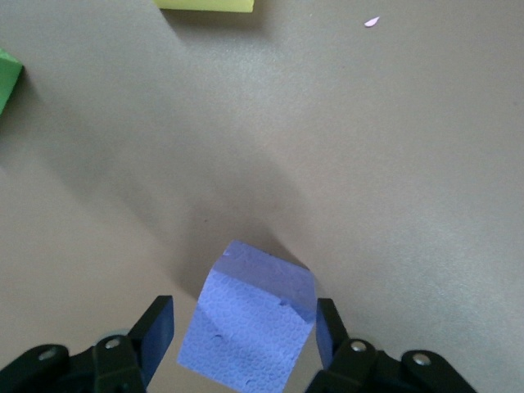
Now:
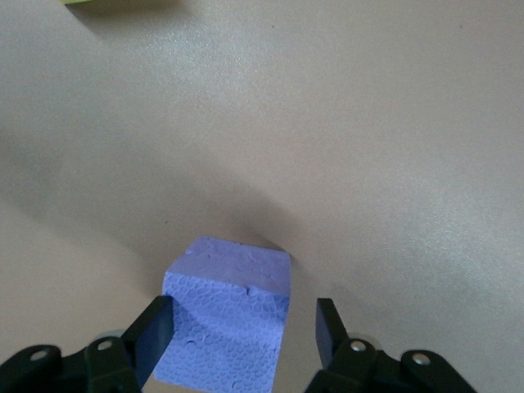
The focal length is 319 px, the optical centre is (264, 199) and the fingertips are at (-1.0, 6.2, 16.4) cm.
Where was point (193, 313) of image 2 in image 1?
[227, 311]
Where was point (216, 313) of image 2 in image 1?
[248, 316]
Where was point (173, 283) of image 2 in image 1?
[216, 281]
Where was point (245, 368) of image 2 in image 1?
[262, 370]
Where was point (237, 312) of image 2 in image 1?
[268, 319]
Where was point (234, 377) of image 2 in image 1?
[250, 375]
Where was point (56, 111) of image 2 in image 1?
[129, 100]
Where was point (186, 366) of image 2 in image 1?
[208, 357]
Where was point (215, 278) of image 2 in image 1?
[254, 283]
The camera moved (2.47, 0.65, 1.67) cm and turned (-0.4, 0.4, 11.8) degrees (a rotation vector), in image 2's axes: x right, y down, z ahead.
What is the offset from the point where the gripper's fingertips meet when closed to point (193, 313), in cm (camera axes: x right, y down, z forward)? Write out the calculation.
In image 1: (227, 311)
Lens distortion: small
With the camera's turn undone = (227, 311) rotated by (0.4, -0.4, -11.8) degrees = (248, 314)
Shift in x = 248 - 193 = 55 px
Pixels from centre = 248 - 264 = -16 px
Depth = (focal length · move right - pixels from centre · move ahead) / shift = (319 · 2.47 - (-16) · 1.67) / 55 = (787.93 - (-26.72)) / 55 = 814.65 / 55 = 14.8 cm
Right of the camera = (x - centre x) · depth / focal length = (193 - 264) · 14.8 / 319 = -3.3 cm
Down from the camera = (y - centre y) · depth / focal length = (313 - 199) · 14.8 / 319 = 5.3 cm
Offset = (right, down, depth) - fingertips = (-3.3, 5.3, 14.8) - (-1.0, 6.2, 16.4) = (-2.3, -0.9, -1.6) cm
Would the fingertips close on that exact spot? maybe
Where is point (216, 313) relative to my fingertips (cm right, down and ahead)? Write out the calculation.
In image 1: (248, 316)
Lens distortion: small
With the camera's turn undone = (248, 316) rotated by (0.4, -0.4, -11.8) degrees = (270, 315)
Shift in x = 270 - 216 = 54 px
Pixels from centre = 270 - 264 = 6 px
Depth = (focal length · move right - pixels from centre · move ahead) / shift = (319 · 2.47 - 6 · 1.67) / 54 = (787.93 - 10.02) / 54 = 777.91 / 54 = 14.4 cm
Right of the camera = (x - centre x) · depth / focal length = (216 - 264) · 14.4 / 319 = -2.2 cm
Down from the camera = (y - centre y) · depth / focal length = (313 - 199) · 14.4 / 319 = 5.1 cm
Offset = (right, down, depth) - fingertips = (-2.2, 5.1, 14.4) - (-1.0, 6.2, 16.4) = (-1.2, -1.1, -2.0) cm
Would the fingertips close on that exact spot? maybe
